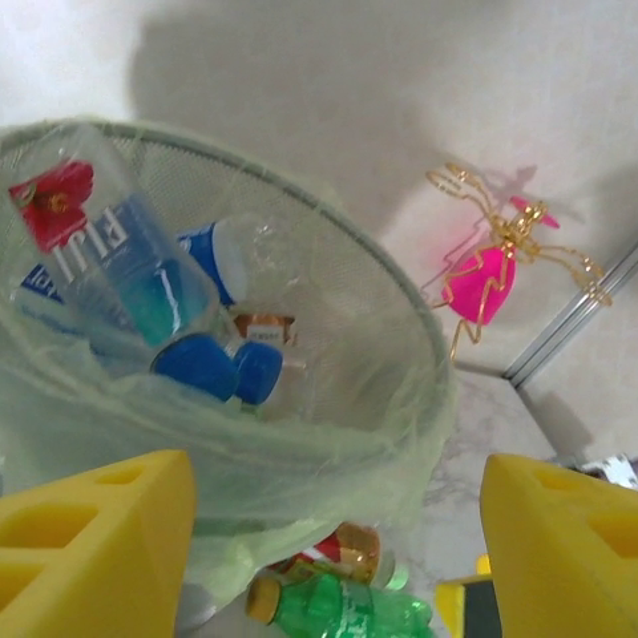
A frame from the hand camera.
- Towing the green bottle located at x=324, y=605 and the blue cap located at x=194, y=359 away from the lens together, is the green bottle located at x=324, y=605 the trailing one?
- no
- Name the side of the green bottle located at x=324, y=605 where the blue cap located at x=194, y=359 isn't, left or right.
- right
